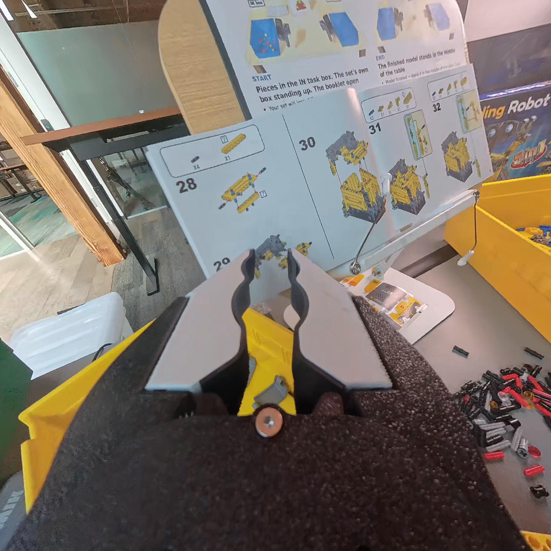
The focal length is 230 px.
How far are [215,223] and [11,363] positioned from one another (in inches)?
16.97

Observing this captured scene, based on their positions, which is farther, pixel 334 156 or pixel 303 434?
pixel 334 156

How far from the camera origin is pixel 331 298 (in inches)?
3.77

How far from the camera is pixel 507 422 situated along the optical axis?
22.6 centimetres

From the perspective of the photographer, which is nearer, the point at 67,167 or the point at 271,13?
the point at 271,13

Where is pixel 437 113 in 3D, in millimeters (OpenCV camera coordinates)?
(171, -171, 243)

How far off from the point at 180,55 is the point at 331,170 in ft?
0.42

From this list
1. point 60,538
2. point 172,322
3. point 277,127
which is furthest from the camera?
point 277,127

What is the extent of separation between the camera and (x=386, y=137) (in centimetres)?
21.5

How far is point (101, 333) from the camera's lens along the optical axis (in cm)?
81.6

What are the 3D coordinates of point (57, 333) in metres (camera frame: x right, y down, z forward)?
(-0.827, 0.221, 0.879)

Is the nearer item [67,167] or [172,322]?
[172,322]

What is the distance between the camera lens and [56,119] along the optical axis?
2.45m

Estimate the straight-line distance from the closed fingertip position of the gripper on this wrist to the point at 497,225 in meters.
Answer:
0.36

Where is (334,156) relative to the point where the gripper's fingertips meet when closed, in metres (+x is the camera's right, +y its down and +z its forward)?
(0.047, -0.080, 0.031)

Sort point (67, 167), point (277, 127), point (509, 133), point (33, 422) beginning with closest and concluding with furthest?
point (277, 127) → point (33, 422) → point (509, 133) → point (67, 167)

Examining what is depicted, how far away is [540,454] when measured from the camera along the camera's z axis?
205 mm

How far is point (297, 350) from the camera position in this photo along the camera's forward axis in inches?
2.91

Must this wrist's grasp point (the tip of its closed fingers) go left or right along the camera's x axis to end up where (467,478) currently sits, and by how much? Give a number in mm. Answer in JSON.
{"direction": "right", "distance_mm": 39}

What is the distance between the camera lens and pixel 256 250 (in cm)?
17.7

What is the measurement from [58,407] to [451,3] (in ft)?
1.91

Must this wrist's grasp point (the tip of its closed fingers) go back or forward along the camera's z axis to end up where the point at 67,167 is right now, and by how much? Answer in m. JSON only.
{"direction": "forward", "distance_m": 1.688}

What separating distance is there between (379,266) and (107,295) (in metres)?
1.09

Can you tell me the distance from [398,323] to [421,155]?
21.7 cm

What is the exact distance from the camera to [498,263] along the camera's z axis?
0.34 m

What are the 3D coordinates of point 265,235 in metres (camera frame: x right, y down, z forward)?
(-0.008, -0.031, 0.176)

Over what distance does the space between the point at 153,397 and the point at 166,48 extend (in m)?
0.20
